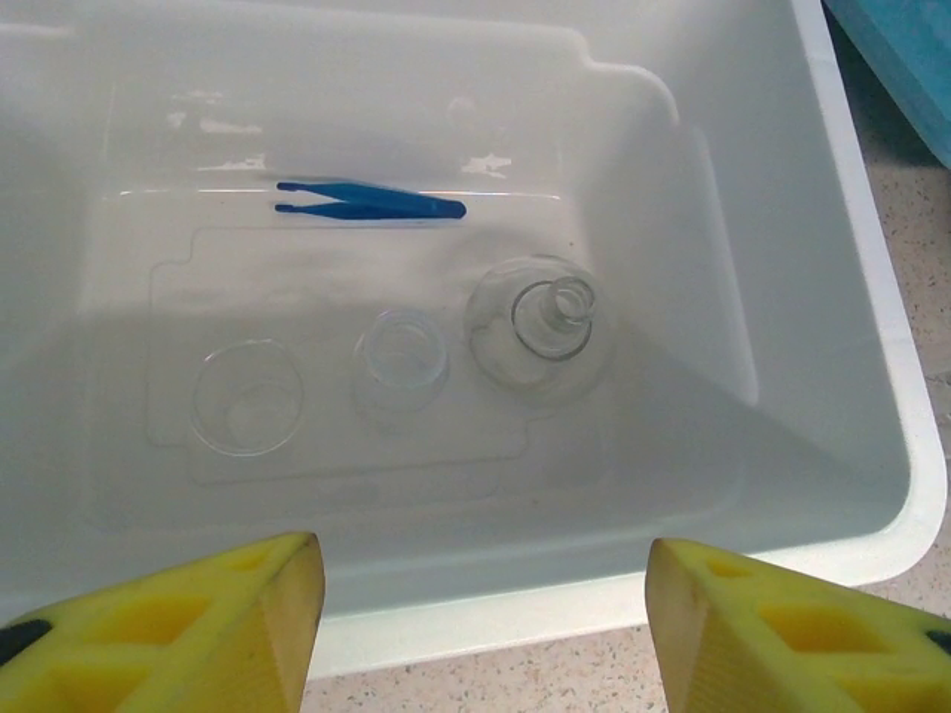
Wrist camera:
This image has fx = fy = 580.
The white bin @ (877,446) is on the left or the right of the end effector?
Right.
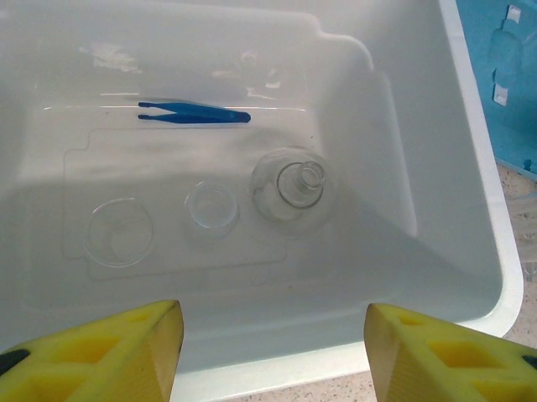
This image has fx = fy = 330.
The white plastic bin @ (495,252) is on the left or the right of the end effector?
Right.
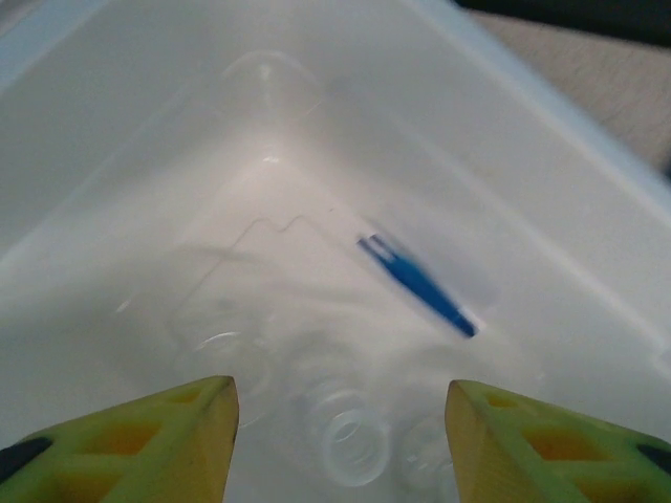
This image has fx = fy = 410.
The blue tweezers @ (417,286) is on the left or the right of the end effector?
Right.
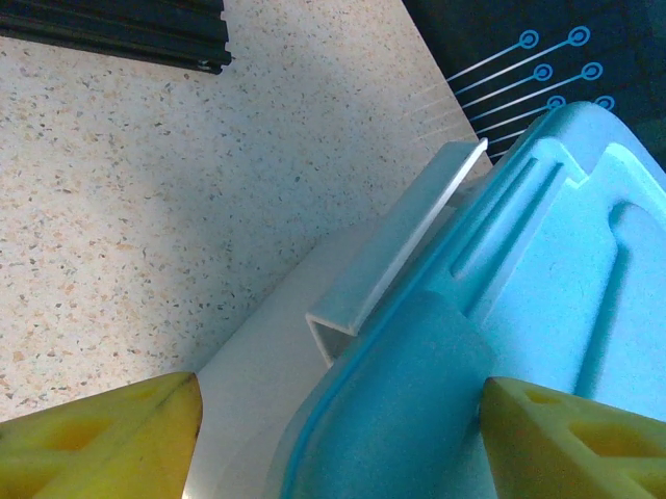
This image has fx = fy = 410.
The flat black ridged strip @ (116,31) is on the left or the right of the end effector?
Left.
